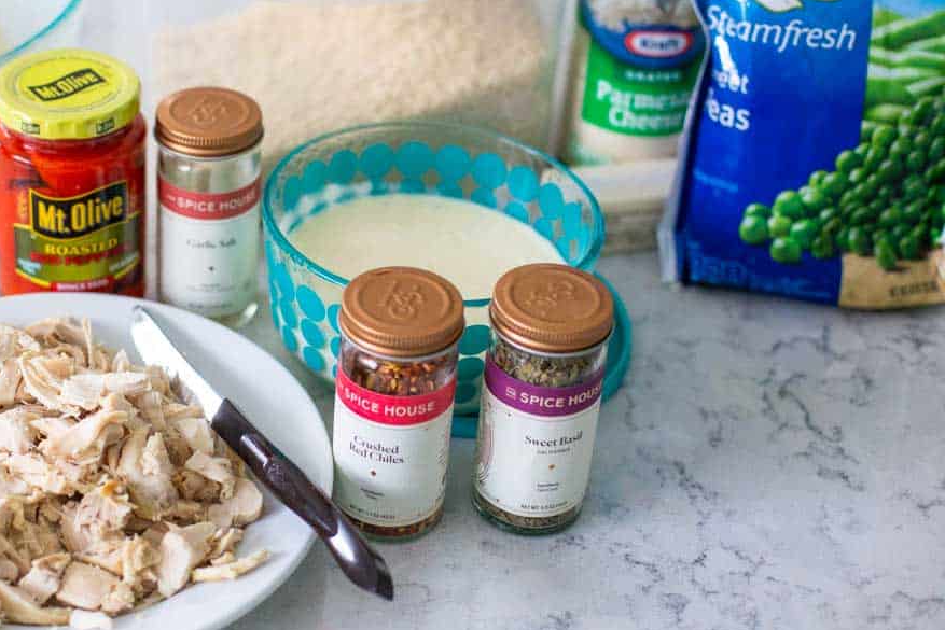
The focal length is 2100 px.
Depth-wise, the teal polka dot bowl @ (x=413, y=173) exceeds the kitchen knife @ (x=267, y=461) by 18.6 centimetres.
Along the camera's viewing axis, the yellow jar lid @ (x=66, y=94) is 91.9 centimetres out.
The range offset of pixel (x=242, y=310) beyond pixel (x=142, y=410) is 13.2 centimetres.
